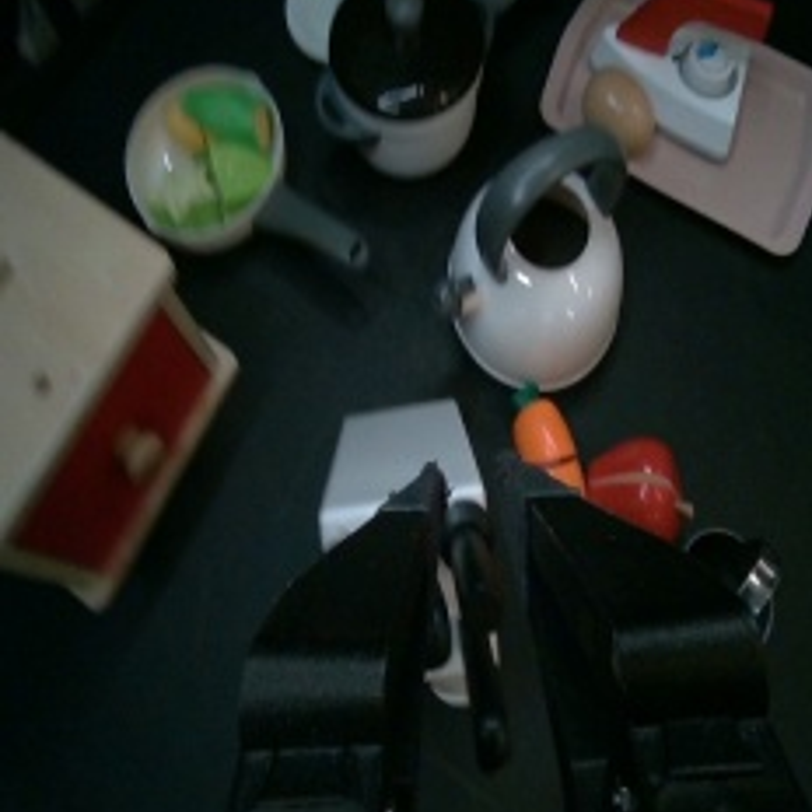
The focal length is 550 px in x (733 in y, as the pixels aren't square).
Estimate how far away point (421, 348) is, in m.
0.413
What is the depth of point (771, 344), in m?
0.399
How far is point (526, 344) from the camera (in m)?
0.356
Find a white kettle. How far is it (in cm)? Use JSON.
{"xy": [533, 285], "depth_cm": 35.0}
